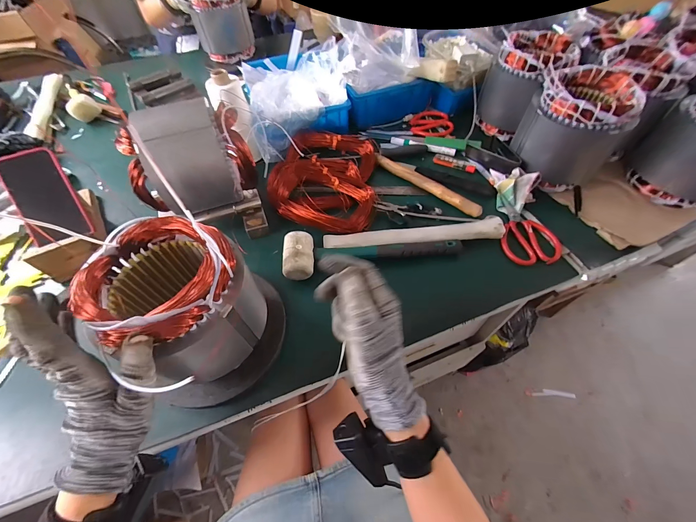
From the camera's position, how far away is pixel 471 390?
1051 mm

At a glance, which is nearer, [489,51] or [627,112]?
[627,112]

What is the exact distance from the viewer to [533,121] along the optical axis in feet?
1.631

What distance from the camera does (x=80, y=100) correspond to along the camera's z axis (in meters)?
0.717

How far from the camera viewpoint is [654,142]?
516mm

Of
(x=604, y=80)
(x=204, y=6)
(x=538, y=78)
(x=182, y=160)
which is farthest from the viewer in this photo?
(x=204, y=6)

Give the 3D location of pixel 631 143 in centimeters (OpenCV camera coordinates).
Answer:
(53.9, -22.4, 55.7)

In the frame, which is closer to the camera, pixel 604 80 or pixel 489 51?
pixel 604 80

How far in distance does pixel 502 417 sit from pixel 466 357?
44.8cm

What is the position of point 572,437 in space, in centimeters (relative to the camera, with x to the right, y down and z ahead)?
(73.4, 57.8, 95.7)

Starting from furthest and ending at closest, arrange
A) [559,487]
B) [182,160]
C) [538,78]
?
[559,487] > [538,78] > [182,160]

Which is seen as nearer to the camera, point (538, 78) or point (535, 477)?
point (538, 78)

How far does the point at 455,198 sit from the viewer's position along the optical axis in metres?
0.528

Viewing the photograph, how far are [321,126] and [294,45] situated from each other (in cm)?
24.7

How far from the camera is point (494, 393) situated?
1.036 meters

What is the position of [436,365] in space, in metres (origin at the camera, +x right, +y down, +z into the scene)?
(0.228, 0.268, 0.753)

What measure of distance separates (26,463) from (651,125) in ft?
3.459

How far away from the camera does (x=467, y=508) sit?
0.263m

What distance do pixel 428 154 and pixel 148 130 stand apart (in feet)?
1.630

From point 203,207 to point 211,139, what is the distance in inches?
4.17

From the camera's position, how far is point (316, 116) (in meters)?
0.603

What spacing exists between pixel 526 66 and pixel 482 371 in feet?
3.036

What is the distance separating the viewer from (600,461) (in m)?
0.932
